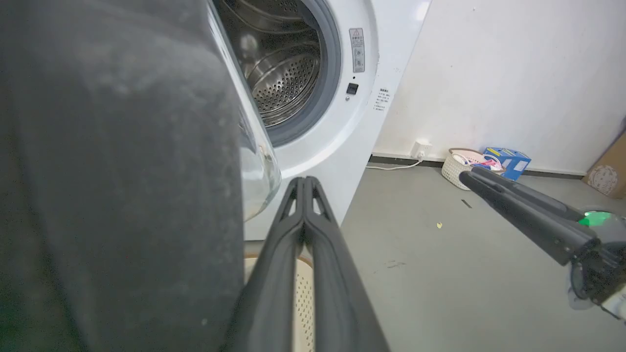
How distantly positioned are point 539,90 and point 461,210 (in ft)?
2.707

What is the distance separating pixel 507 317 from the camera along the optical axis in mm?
661

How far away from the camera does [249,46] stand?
0.741 m

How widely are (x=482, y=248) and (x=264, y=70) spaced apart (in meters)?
1.039

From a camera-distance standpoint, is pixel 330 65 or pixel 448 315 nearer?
pixel 330 65

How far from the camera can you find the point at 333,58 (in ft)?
1.488

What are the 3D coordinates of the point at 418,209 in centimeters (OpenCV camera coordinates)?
(47.7, 16.6, 102.9)

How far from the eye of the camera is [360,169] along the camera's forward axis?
23.79 inches

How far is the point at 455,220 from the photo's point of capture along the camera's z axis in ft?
3.350

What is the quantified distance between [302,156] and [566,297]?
103.6 cm

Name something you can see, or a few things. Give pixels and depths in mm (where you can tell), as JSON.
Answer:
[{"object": "cardboard box", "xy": [606, 174]}, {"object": "blue box", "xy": [509, 158], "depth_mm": 1306}, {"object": "white wall", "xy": [488, 73], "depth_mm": 1117}]

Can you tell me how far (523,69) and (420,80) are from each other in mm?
561

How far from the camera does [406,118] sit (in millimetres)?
1200

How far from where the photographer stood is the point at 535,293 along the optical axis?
757mm

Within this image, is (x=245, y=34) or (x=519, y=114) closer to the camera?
(x=245, y=34)

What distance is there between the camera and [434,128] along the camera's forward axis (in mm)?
1266

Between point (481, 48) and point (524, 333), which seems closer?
point (524, 333)

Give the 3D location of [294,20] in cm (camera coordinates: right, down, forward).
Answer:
(-4.2, -45.0, 69.9)
